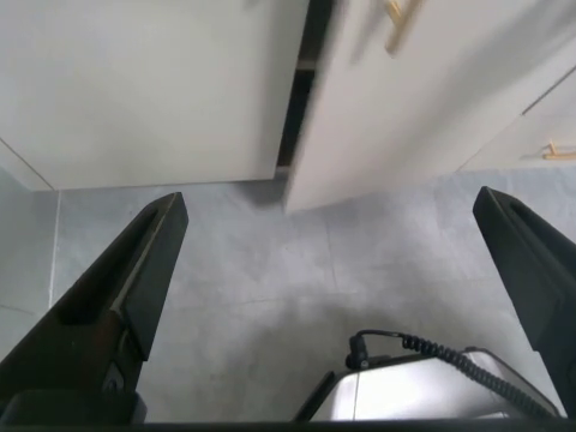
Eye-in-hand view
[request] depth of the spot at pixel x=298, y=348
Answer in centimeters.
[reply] 78.1 cm
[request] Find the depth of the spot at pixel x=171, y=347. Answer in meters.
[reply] 0.754 m
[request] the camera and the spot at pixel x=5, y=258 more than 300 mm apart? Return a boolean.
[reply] true
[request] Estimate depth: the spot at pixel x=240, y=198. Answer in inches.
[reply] 33.2 in
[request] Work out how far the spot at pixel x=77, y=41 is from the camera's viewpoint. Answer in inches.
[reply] 16.1 in
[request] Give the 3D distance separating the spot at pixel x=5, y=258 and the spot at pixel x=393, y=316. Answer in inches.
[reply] 27.9 in
